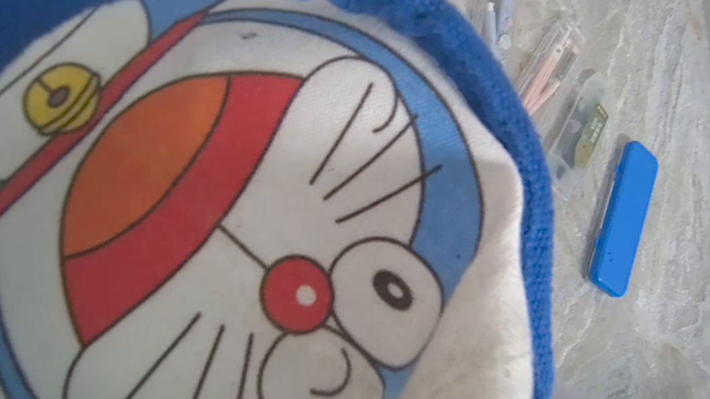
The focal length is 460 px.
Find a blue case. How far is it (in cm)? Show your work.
Position in the image: (638, 165)
Edge pixels: (605, 292), (643, 145)
Apparent size = sqrt((643 - 605)^2 + (292 - 145)^2) = 152 px
True size ≈ 15.7 cm
Depth = focal length * true size / apparent size = 460 * 15.7 / 152 = 47.5 cm
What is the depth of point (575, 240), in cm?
46.2
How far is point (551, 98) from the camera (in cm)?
45.2
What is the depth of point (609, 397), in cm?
47.2
